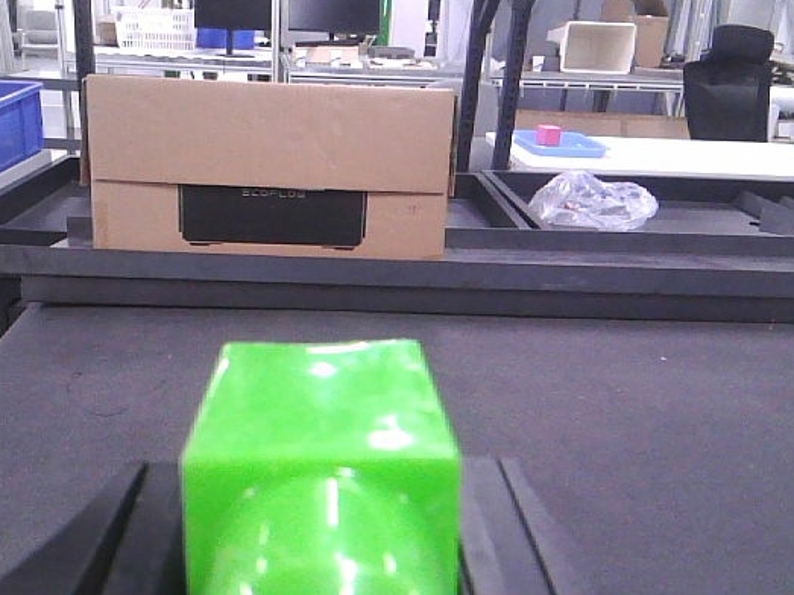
(1) Please, the length of the cardboard box?
Solution: 17.6 in.
(2) Which of the belt or the crumpled plastic bag is the shorter distance from the camera?
Solution: The belt.
(3) Hey, which is nearer the camera, the cardboard box or the glossy green block?
Solution: The glossy green block.
(4) Before the grasp: does the cardboard box fit within a 6 in grip aperture?
Solution: No.
(5) Quick one: depth of the black rail?
Solution: 38.2 in.
